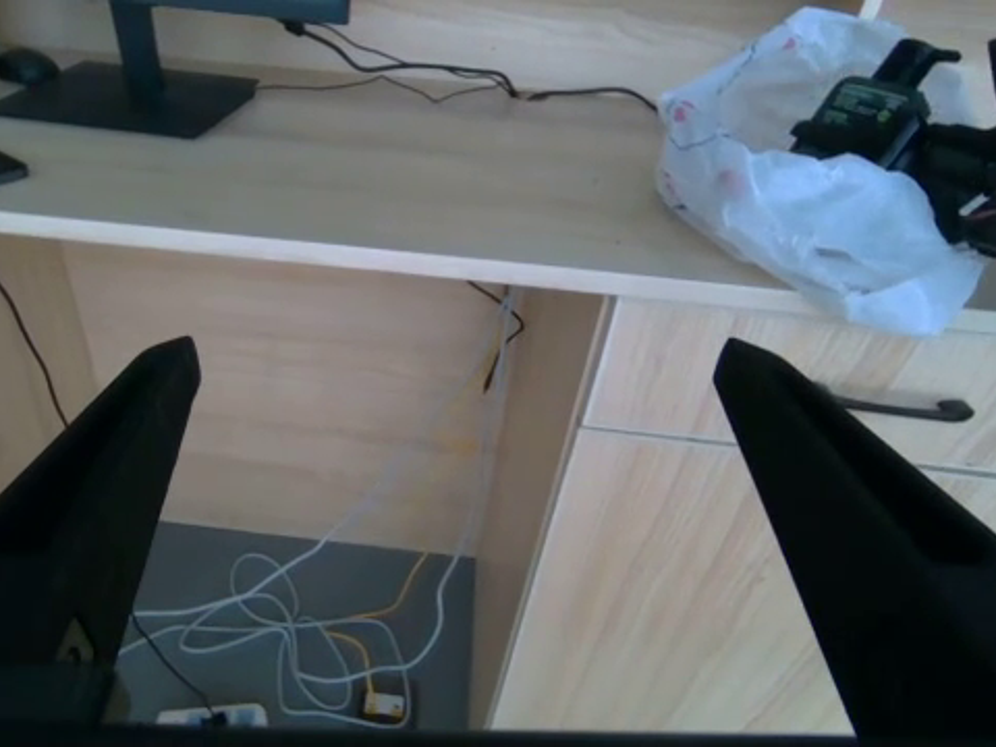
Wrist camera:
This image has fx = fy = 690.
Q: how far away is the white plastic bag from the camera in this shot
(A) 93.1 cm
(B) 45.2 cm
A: B
